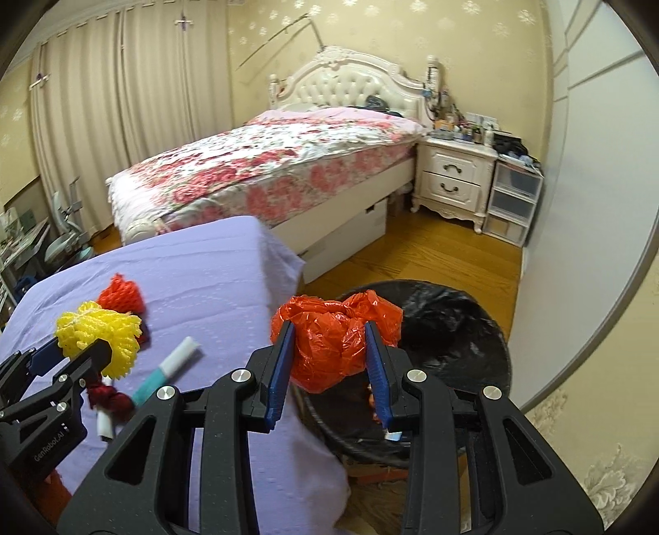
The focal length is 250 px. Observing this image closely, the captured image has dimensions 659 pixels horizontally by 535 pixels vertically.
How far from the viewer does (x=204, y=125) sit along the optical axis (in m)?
2.434

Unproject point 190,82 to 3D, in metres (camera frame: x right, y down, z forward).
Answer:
(-1.604, -2.099, 2.006)

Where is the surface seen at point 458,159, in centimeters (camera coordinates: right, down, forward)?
(79.6, -66.5, 134.1)

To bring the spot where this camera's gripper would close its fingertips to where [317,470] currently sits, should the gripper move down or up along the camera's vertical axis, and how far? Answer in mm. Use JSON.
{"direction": "down", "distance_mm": 126}

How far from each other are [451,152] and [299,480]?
1684 mm

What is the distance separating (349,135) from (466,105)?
3.761 feet

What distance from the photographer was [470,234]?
4.943 ft

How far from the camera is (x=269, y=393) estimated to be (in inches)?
2.76

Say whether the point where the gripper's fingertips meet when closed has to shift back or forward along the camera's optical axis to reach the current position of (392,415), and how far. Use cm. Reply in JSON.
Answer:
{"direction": "back", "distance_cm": 6.7}

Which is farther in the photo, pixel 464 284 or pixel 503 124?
pixel 503 124

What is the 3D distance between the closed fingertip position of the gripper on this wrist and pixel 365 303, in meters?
0.024

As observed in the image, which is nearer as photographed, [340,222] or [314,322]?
[314,322]

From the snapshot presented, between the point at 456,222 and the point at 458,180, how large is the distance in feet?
1.100

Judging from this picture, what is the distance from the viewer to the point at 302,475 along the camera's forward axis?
5.21 inches

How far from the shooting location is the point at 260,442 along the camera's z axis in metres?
0.146

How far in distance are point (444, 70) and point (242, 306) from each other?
210.6 cm

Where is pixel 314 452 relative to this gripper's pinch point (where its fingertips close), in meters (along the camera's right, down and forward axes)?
(-0.015, 0.120, 0.041)

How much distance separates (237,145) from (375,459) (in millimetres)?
1347

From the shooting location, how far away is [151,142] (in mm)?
2009

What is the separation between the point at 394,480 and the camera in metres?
0.447

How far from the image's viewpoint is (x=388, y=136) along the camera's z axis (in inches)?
47.61

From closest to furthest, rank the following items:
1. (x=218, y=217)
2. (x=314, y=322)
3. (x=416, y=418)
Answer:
(x=416, y=418) < (x=314, y=322) < (x=218, y=217)

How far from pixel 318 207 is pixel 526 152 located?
1.329m

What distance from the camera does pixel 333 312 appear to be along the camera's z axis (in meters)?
0.127

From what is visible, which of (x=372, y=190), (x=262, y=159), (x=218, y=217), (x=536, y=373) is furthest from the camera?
(x=372, y=190)

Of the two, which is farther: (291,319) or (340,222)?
(340,222)

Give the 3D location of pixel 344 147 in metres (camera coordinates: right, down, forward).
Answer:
(0.060, -0.508, 1.007)
